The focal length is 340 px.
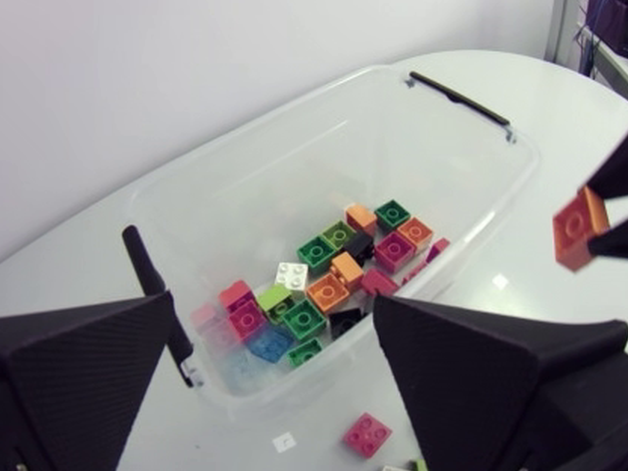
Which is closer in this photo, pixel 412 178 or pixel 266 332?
pixel 266 332

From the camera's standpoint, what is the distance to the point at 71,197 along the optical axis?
46.9 cm

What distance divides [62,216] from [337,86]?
0.506m

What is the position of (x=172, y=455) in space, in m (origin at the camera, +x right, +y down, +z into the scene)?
(-0.130, 0.220, 0.266)

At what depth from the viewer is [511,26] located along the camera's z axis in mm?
826

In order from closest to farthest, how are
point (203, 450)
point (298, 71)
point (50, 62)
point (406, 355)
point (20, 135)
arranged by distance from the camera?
1. point (406, 355)
2. point (203, 450)
3. point (50, 62)
4. point (20, 135)
5. point (298, 71)

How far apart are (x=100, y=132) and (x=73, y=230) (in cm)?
17.0

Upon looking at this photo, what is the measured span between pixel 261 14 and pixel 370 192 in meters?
0.337

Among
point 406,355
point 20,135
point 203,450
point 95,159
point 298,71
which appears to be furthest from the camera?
point 298,71

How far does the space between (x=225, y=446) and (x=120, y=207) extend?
0.394 meters

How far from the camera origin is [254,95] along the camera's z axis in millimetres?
553

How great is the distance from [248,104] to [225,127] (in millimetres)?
57

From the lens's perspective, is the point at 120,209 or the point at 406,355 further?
the point at 120,209

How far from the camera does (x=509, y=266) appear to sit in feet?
1.172

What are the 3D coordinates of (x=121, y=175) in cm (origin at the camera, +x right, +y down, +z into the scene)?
(-32.2, -9.8, 50.5)

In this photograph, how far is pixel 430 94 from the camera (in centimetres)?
27.5

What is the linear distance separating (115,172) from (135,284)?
0.222 m

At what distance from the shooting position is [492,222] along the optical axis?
0.189m

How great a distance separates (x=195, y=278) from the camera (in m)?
0.295

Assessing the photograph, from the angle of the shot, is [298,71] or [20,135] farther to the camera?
[298,71]

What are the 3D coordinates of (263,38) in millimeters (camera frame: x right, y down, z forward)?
(-76, -322, 490)

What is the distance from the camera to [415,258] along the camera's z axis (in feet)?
1.227

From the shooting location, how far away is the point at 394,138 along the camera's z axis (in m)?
0.347
